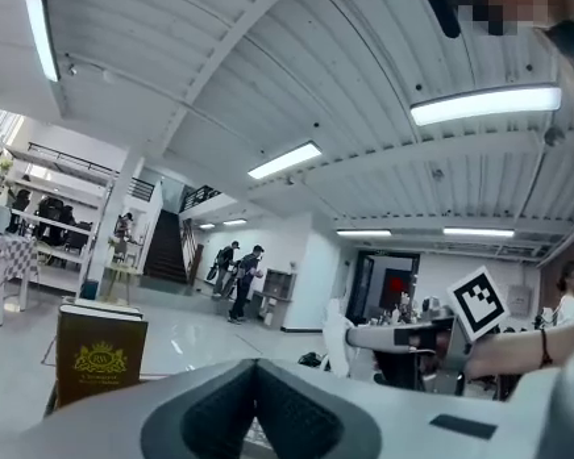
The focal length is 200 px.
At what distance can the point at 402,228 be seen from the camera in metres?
3.824

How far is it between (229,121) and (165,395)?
284.0cm

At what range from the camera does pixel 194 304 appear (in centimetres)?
333.4

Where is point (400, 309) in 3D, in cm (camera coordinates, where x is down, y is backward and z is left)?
(123.1, -291.6, -189.3)

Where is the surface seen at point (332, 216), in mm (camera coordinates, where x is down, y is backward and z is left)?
(-308, -4586, -1033)

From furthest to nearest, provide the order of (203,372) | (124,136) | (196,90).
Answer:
(124,136), (196,90), (203,372)

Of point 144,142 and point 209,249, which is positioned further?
point 209,249

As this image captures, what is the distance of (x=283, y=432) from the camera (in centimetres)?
6.4

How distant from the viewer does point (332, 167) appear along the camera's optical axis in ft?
9.511

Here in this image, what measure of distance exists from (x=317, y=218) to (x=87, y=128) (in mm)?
4638

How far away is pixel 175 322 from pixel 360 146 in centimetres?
348.2

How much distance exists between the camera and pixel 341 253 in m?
4.774

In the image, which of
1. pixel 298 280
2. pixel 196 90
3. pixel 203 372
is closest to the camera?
pixel 203 372

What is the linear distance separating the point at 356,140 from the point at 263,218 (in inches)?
121.05

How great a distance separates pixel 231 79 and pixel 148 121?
5.001 ft

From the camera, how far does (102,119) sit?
216.8 cm

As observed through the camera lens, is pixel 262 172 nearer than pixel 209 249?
Yes

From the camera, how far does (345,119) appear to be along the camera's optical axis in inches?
82.59

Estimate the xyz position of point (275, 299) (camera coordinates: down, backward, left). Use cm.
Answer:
(143.7, -392.5, 20.9)

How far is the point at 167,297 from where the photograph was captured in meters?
3.030

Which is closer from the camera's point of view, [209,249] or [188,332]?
[188,332]

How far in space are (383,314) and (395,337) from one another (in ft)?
9.632

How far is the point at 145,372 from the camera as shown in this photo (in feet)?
3.514
